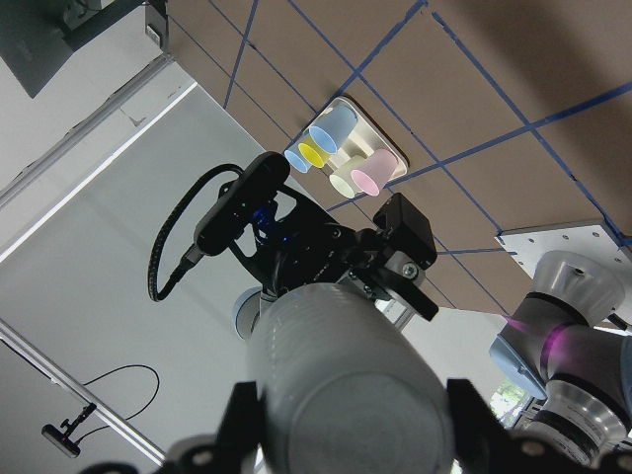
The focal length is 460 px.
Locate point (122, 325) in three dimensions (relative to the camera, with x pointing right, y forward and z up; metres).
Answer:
(-0.959, 2.262, -0.426)

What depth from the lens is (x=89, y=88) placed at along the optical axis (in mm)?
2039

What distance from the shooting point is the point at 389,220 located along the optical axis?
1.041 feet

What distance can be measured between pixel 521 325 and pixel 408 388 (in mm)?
750

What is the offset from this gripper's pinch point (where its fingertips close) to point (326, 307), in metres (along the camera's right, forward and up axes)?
(-0.009, 0.016, 0.031)

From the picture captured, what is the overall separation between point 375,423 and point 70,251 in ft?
7.983

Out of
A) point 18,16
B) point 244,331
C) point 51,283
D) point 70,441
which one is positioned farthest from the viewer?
point 51,283

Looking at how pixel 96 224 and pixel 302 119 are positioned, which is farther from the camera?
pixel 96 224

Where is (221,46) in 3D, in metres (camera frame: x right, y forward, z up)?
(-0.236, 1.128, 0.473)

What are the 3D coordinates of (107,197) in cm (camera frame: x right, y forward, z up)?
(-104.9, 228.8, 20.5)

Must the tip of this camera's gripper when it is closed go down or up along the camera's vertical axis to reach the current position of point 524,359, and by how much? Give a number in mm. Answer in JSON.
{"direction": "down", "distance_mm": 143}

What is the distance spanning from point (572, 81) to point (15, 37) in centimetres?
119.3

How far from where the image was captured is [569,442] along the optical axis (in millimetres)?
611

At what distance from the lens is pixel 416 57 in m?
0.720

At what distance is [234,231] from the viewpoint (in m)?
0.337

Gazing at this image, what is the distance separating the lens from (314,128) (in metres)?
0.950

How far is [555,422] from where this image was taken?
0.634 m

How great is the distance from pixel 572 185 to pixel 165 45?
1179 millimetres

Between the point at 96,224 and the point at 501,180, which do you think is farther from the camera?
the point at 96,224

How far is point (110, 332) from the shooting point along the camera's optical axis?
7.374 ft

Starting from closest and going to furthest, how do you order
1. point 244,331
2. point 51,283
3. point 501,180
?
point 244,331
point 501,180
point 51,283

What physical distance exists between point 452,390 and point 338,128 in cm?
83.8

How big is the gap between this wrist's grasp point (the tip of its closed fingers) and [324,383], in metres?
0.034

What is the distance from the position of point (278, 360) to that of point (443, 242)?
105.2 cm

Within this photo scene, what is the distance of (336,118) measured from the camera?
940 millimetres

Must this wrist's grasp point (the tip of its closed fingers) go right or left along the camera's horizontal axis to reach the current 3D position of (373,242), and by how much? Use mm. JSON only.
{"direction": "right", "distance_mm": 25}

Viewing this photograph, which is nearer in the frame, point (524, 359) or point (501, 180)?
point (524, 359)
